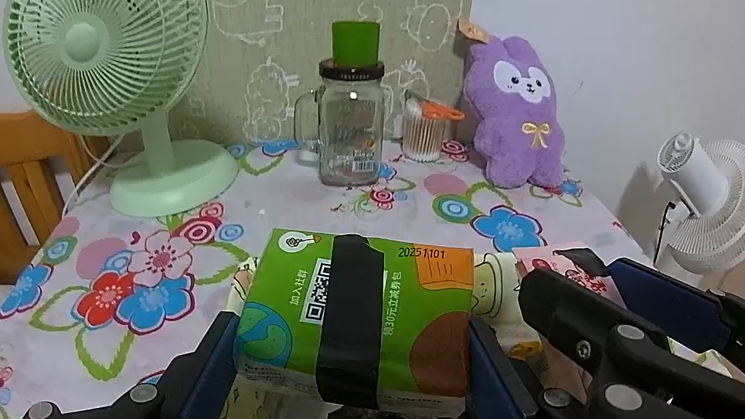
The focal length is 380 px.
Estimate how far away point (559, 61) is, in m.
0.511
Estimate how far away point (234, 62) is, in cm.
48.4
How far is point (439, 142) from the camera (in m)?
0.497
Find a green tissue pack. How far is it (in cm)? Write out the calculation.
Pixel: (355, 320)
Opposite edges: (243, 306), (467, 335)
Apparent size = √((467 − 243)² + (335 − 306)²) = 226 px
Physical size ≈ 6.8 cm
Distance from the camera = focal length × physical size / apparent size = 380 × 6.8 / 226 = 11.4 cm
